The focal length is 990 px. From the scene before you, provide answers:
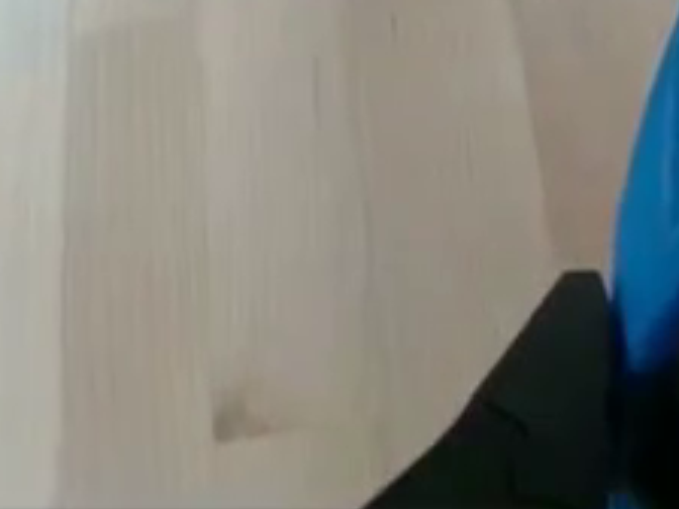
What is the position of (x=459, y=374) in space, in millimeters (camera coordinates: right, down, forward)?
(30, 29, 241)

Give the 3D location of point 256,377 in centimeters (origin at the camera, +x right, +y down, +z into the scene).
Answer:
(-2.0, 3.1, 26.6)

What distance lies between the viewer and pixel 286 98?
284 millimetres

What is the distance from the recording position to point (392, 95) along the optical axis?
0.882 feet

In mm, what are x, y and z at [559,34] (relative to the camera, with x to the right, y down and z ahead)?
(58, -58, 251)

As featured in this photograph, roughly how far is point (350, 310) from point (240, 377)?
1.33 inches

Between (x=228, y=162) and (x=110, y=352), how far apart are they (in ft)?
0.199

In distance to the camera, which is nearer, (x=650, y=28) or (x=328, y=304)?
(x=650, y=28)

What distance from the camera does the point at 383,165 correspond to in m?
0.265

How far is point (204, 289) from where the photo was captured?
0.279 m

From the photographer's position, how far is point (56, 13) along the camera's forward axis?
0.331 m

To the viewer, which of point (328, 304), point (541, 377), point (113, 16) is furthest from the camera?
point (113, 16)

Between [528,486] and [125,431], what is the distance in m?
0.229

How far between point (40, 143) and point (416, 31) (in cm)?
12.3

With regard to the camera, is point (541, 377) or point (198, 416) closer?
point (541, 377)

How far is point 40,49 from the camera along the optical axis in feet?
1.083

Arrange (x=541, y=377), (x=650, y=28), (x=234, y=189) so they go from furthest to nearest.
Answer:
1. (x=234, y=189)
2. (x=650, y=28)
3. (x=541, y=377)

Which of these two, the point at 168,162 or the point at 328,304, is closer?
the point at 328,304

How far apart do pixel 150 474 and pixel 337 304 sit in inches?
2.56

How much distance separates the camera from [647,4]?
24.2cm

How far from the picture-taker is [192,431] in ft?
0.885

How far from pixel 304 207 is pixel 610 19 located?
9.6cm

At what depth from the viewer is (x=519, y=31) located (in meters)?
0.257
